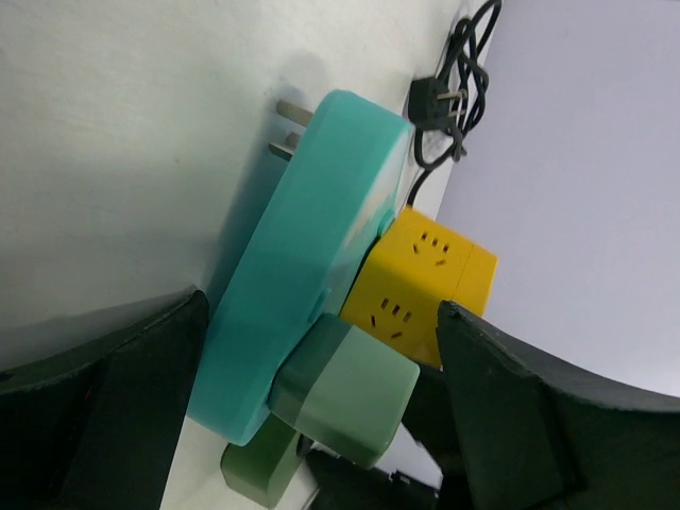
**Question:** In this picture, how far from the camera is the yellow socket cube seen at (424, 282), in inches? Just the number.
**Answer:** 7.6

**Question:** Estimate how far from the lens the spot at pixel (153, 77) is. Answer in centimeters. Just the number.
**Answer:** 10.5

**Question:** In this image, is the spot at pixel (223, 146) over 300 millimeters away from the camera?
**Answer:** No.

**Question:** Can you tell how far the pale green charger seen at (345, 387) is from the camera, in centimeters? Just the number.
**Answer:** 15.0

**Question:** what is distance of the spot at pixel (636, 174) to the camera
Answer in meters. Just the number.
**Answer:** 0.640

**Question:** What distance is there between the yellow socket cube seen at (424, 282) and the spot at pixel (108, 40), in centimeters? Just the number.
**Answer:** 15.0

